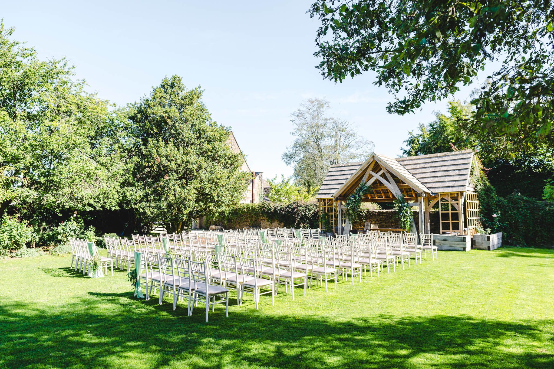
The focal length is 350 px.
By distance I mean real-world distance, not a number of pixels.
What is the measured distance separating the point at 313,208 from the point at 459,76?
1964cm

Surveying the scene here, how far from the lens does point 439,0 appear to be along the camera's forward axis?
12.0 feet

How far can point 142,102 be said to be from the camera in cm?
2245

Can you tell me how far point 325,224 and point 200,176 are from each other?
336 inches

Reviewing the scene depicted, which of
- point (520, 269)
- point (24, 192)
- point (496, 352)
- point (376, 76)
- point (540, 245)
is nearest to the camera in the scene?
point (496, 352)

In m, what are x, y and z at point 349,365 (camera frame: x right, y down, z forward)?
(0.92, 2.29, 4.36)

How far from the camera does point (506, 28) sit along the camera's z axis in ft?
19.7

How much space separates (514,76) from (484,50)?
147cm

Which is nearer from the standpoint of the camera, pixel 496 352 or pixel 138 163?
pixel 496 352

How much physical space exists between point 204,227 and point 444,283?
90.2ft

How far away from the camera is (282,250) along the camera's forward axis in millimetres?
11328

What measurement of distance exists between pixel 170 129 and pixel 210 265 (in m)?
15.5

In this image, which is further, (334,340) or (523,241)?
(523,241)

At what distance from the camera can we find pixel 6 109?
16.2 m

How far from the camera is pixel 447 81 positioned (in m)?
5.27

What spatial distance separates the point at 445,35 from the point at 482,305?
5.35m

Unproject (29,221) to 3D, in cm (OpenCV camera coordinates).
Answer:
(-1250, 187, 1745)

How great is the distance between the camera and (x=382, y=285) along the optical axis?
29.4 feet

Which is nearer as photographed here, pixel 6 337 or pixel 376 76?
pixel 6 337

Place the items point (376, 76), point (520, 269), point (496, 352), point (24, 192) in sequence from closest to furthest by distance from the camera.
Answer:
1. point (496, 352)
2. point (376, 76)
3. point (520, 269)
4. point (24, 192)

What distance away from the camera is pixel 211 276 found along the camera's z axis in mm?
7344

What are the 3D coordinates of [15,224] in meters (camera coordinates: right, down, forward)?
(-11.77, 1.80, 15.55)

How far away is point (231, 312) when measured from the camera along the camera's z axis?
22.1 feet
